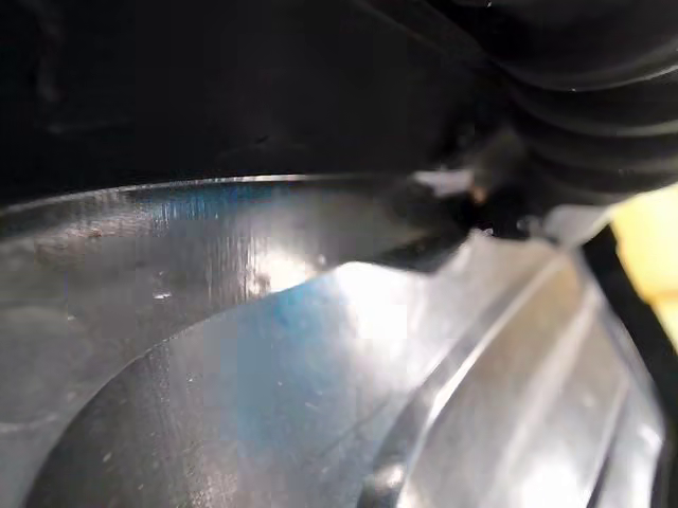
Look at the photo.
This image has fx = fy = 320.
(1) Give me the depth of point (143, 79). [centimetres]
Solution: About 7.7 cm from the camera.
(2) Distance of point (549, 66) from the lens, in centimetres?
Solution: 9.8 cm from the camera.
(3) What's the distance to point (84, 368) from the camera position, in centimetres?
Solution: The depth is 7.6 cm.
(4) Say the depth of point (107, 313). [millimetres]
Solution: Its depth is about 82 mm.
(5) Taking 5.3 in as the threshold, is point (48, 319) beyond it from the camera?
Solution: No.
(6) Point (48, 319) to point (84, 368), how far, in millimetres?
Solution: That's roughly 14 mm.
